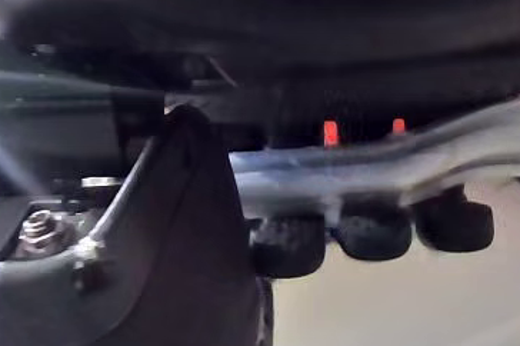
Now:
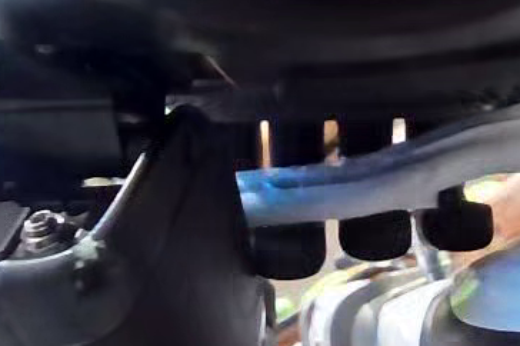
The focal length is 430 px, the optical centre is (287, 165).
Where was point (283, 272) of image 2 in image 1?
on the gripper
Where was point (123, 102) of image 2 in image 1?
on the gripper
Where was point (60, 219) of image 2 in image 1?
on the gripper
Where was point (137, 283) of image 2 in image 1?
on the gripper
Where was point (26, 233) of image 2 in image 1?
on the gripper
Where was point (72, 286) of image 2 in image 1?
on the gripper
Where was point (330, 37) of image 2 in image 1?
on the gripper
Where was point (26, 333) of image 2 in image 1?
on the gripper
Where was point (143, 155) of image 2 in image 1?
on the gripper
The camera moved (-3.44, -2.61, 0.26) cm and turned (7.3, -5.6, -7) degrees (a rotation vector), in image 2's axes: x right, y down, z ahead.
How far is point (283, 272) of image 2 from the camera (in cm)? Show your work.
In image 1: it moves with the camera, so can't triangulate
Depth by eye ≈ 9.8 cm
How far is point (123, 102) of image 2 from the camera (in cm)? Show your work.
In image 1: it moves with the camera, so can't triangulate
Depth by eye ≈ 6.3 cm
